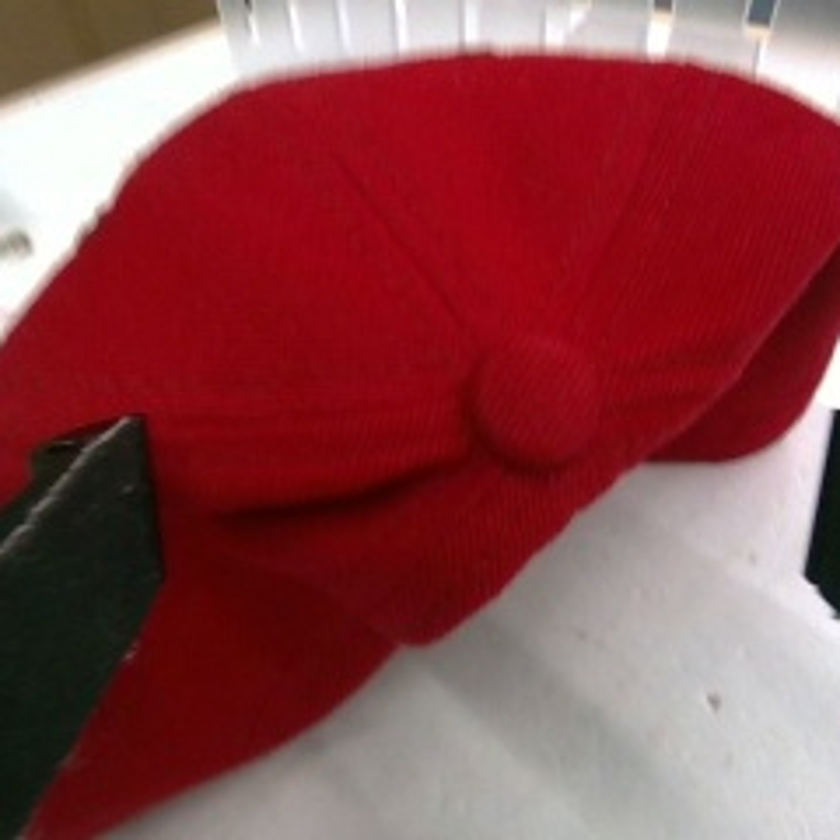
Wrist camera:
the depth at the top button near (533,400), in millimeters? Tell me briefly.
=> The top button near (533,400) lies at roughly 96 mm from the camera.
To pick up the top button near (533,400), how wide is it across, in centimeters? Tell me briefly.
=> A gripper closing on the top button near (533,400) needs an opening of about 1.6 cm.
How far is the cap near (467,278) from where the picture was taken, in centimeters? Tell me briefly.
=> The range from the camera to the cap near (467,278) is 10.6 cm.
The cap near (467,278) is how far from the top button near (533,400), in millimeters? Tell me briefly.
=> The estimated distance from the cap near (467,278) to the top button near (533,400) is 21 mm.
